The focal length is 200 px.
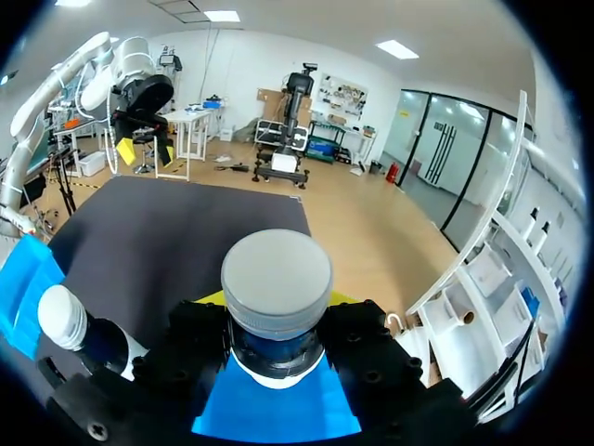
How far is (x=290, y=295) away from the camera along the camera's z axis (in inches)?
2.50

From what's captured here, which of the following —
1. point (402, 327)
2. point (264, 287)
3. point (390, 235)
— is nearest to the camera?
point (264, 287)

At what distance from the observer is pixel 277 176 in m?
2.34

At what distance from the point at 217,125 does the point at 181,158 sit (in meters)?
1.32

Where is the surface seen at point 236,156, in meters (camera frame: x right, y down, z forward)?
(-0.766, -0.941, 2.880)

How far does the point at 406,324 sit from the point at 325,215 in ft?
4.48

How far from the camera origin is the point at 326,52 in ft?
9.28

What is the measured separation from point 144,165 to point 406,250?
334.2 cm

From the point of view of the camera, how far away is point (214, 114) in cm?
318.1

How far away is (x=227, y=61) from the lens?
2.80 meters

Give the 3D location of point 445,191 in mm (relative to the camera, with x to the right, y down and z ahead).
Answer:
(2654, -422, 2432)

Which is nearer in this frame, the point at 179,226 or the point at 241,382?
the point at 241,382

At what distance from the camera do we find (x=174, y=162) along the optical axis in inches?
92.87

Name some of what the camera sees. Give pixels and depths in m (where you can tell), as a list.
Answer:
- cap (277,273): 0.069 m
- standing bottle (78,330)

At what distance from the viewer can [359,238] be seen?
6.142 ft

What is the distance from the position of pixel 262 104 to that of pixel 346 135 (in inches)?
74.84

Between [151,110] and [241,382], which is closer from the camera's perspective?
[241,382]

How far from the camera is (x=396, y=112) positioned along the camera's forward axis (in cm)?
354.3
